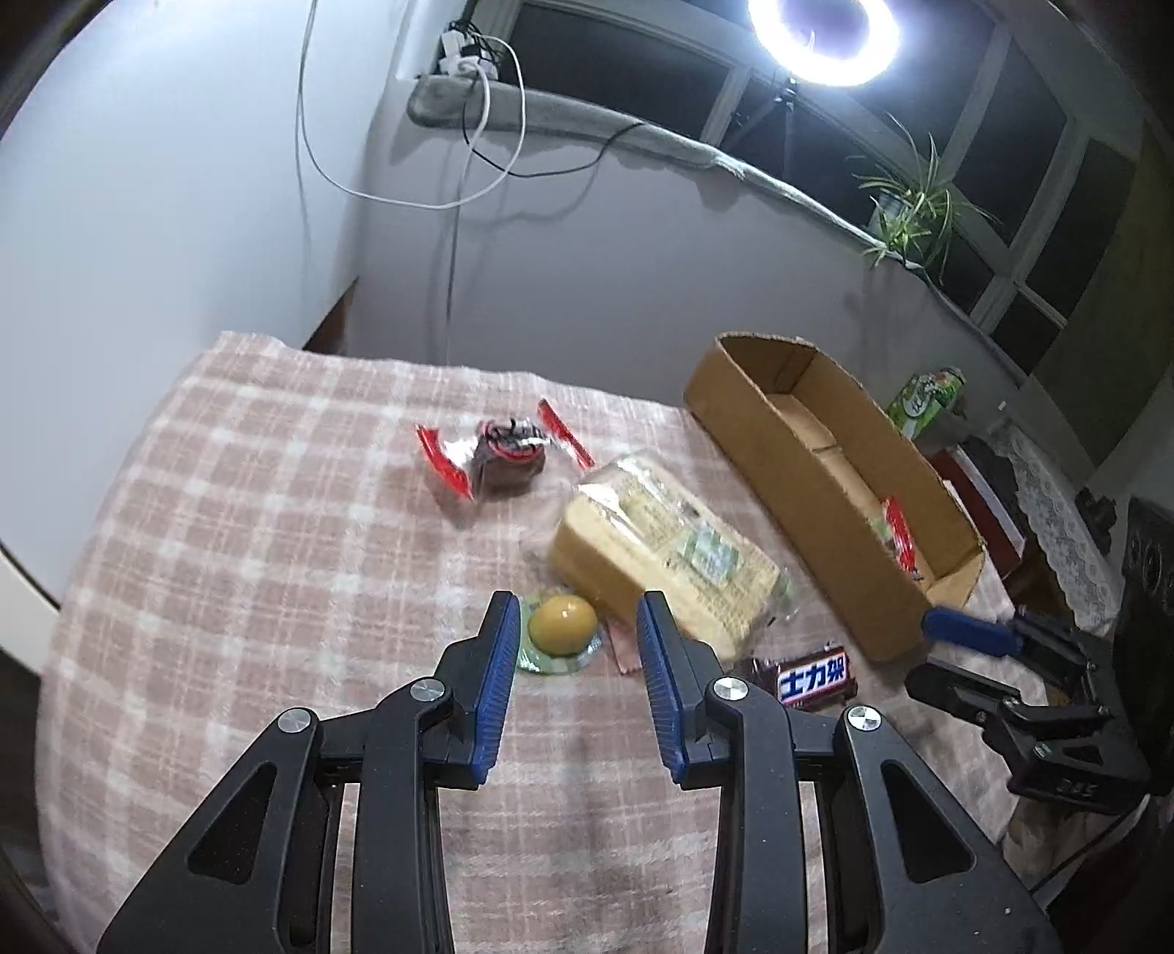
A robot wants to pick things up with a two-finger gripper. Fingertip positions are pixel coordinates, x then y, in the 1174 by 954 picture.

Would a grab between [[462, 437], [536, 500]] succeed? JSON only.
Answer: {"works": true}

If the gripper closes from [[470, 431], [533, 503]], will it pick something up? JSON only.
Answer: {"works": true}

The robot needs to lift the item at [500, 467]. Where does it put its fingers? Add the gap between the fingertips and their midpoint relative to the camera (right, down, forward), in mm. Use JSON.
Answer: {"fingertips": [[395, 443], [558, 475]], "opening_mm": 90, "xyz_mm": [-54, -15, 236]}

